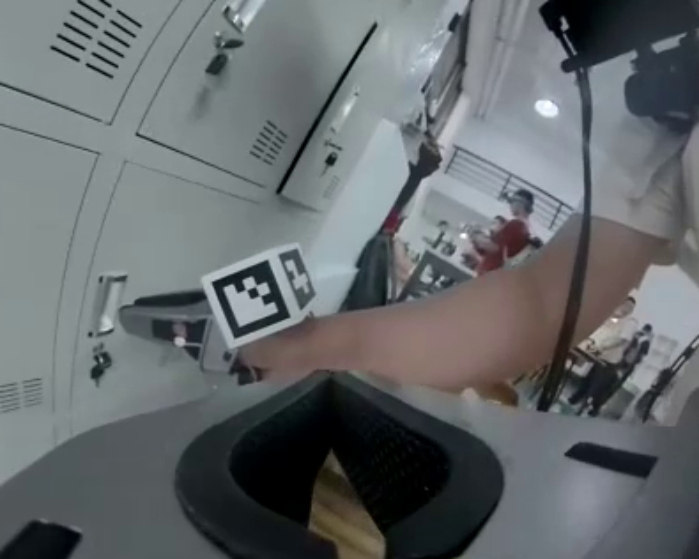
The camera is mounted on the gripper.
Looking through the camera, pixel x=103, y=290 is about 10.6 in away.
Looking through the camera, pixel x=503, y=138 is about 197.2 in away.
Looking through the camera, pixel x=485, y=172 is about 210.8 in away.
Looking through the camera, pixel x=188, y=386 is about 23.9 in away.
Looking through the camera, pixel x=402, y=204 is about 70.0 in away.
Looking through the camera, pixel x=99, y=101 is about 5.9 in away.
